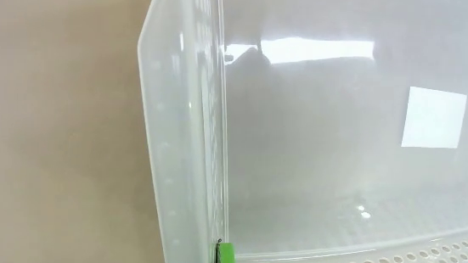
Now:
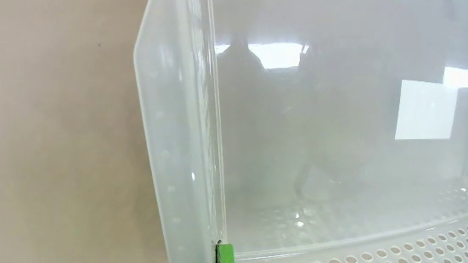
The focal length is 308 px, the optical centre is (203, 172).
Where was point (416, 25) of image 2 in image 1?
out of view
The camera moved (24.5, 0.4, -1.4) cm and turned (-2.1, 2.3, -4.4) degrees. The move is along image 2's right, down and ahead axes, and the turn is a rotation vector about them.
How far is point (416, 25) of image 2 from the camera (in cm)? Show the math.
In image 1: out of view, so can't triangulate
Depth ≈ 13.0 cm
